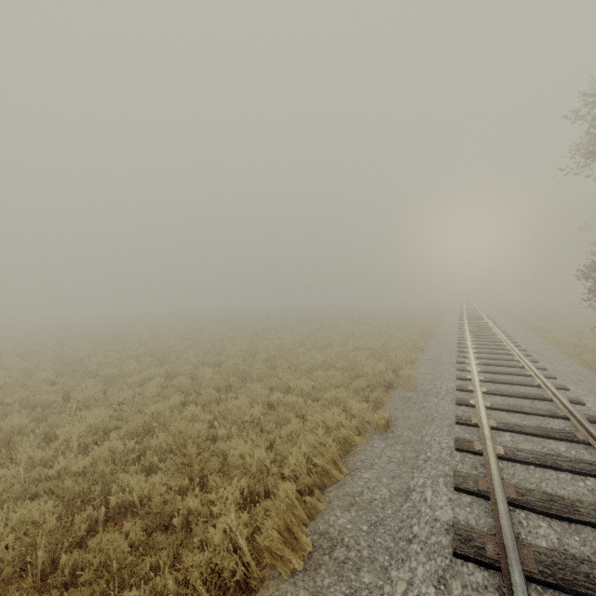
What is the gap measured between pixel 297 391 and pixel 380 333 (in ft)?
42.9

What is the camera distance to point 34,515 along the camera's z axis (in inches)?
150

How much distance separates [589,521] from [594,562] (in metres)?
0.66

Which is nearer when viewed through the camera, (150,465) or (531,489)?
(531,489)

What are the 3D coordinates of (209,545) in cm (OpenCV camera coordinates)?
(-102, 284, 342)

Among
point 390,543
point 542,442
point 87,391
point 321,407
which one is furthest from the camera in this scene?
point 87,391

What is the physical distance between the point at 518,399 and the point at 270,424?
19.0 feet

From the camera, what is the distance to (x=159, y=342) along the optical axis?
1856 cm

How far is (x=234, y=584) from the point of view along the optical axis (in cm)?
306

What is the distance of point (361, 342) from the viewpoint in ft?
52.2

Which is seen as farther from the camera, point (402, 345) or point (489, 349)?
point (402, 345)

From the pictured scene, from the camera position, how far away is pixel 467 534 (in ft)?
10.2

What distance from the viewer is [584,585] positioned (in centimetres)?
253

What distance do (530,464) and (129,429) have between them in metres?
7.28

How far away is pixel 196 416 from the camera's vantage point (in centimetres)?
727

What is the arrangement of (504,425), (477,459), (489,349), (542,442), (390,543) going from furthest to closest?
(489,349) → (504,425) → (542,442) → (477,459) → (390,543)

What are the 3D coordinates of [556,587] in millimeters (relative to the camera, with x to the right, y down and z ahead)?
(2210, 2473, 2549)

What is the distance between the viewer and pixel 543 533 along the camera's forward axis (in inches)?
124

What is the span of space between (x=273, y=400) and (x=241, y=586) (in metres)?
4.86

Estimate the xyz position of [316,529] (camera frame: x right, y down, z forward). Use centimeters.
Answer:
(22, 275, 354)

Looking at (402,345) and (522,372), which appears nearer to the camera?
(522,372)
